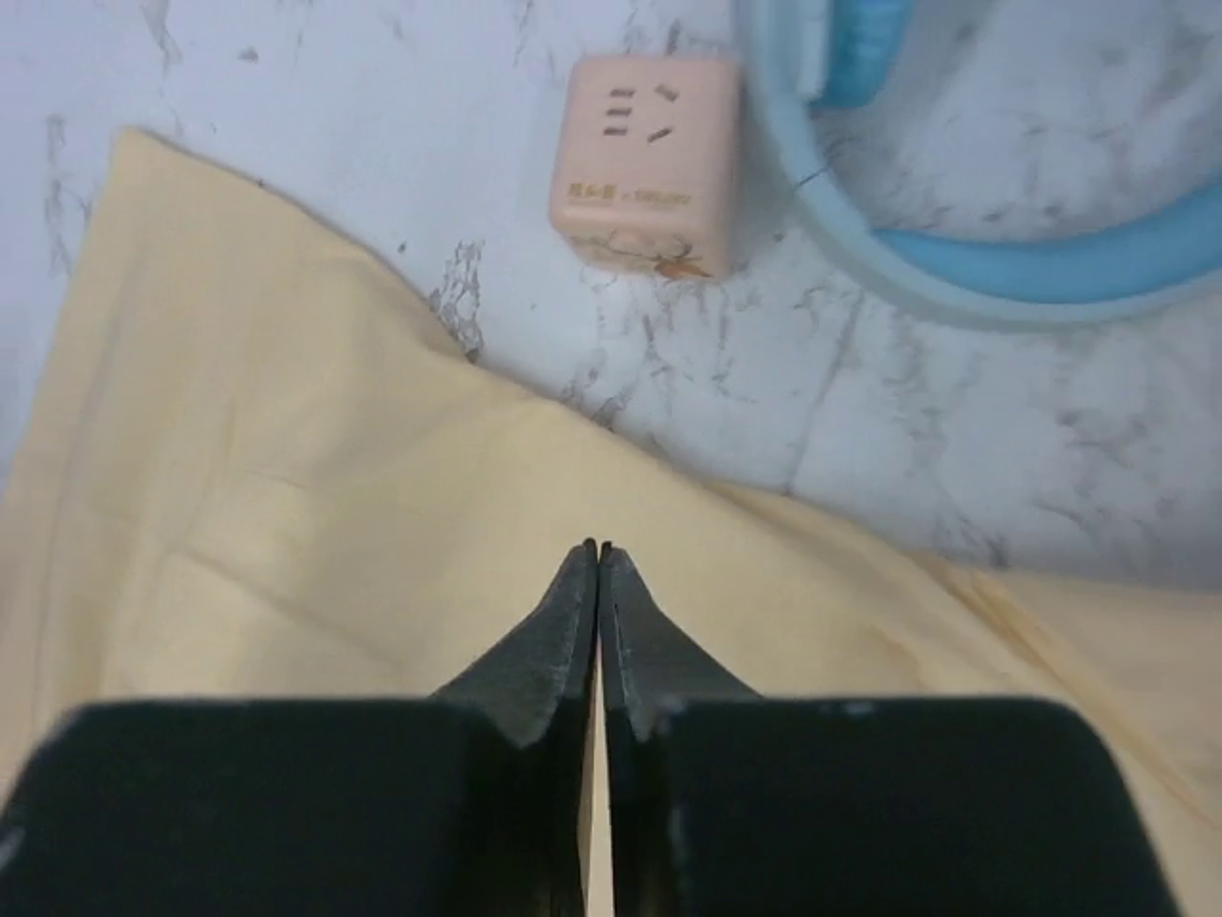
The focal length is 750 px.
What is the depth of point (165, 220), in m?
0.344
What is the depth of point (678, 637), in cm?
9.9
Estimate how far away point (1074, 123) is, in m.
0.257
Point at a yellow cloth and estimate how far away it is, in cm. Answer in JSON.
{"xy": [285, 497], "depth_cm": 32.0}
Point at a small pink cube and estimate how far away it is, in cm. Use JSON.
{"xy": [644, 161], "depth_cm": 23.2}
